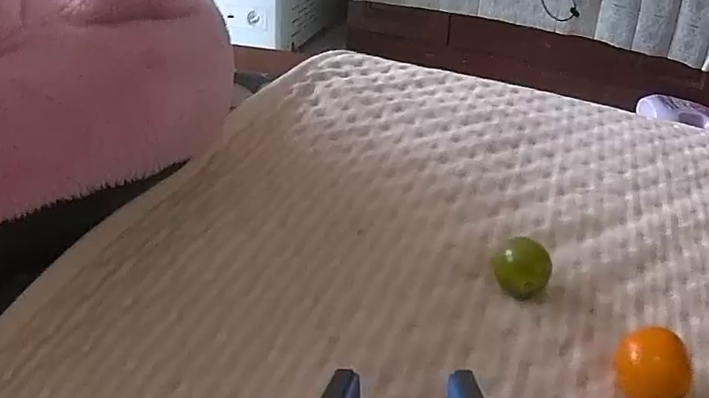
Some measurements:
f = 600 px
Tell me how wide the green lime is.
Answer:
2.9 cm
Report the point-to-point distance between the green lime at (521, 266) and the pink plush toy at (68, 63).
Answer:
22.9 cm
